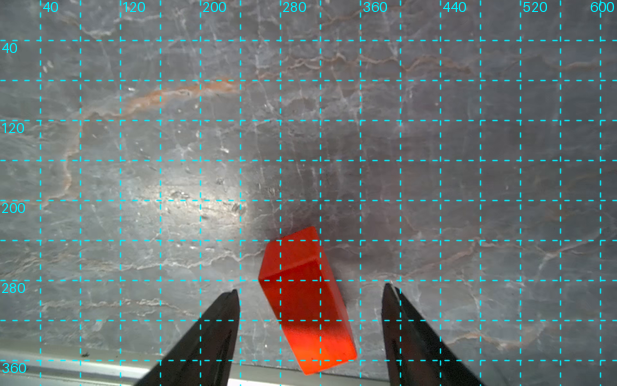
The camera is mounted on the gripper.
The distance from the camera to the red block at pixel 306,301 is 0.098 meters.
